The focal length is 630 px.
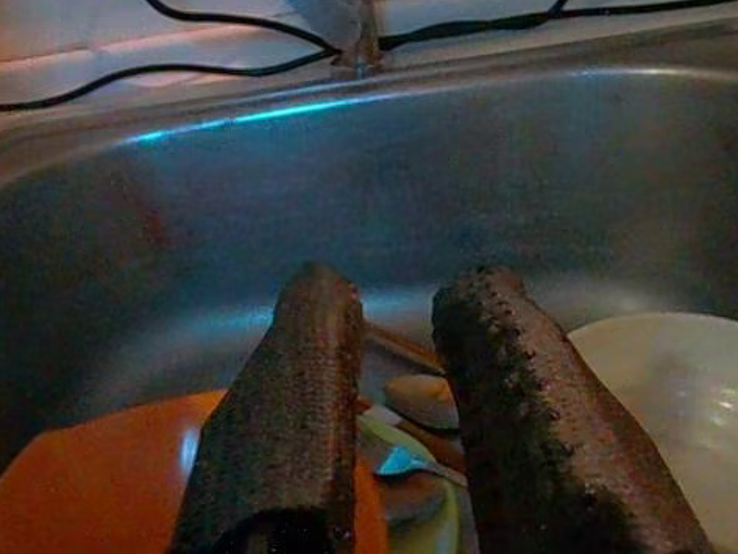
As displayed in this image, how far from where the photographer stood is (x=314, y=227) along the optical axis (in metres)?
0.436

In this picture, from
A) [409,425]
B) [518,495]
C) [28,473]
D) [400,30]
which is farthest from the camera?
[400,30]

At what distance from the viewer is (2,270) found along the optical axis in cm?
35.8

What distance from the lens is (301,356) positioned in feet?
0.240

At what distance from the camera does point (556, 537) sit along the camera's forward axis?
0.062m

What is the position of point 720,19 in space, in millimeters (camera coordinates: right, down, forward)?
(231, -169, 403)

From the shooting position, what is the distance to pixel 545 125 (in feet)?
1.299

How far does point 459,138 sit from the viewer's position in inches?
15.94

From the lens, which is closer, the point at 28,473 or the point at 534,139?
the point at 28,473

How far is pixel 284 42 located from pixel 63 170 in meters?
0.183

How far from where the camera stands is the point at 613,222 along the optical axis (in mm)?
409

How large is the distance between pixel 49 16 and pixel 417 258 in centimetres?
33.2

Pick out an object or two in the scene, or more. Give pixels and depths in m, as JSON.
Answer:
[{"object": "white plate", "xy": [721, 442], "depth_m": 0.304}]

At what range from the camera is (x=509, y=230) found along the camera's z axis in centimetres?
43.2

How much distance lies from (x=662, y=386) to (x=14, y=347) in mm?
363

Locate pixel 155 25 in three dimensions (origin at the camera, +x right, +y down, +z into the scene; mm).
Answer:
(-162, -191, 461)

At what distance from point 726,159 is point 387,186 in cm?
20.2

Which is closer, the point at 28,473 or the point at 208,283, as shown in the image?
the point at 28,473
